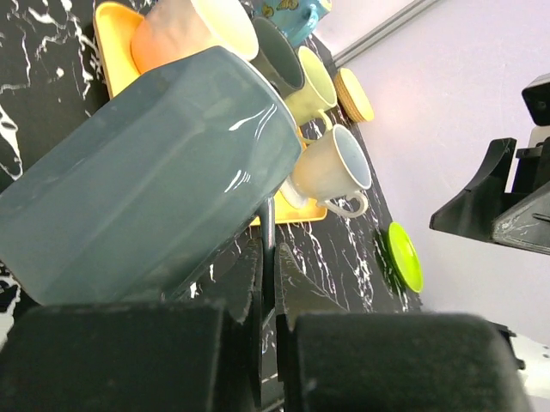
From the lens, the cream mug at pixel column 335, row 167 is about 377mm away.
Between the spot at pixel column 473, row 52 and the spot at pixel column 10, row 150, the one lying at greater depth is the spot at pixel column 473, row 52.
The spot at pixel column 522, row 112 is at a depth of 699mm.
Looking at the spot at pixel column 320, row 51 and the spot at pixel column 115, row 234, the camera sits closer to the spot at pixel column 115, row 234.
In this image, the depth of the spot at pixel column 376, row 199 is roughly 740mm.
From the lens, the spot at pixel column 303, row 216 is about 449mm away.
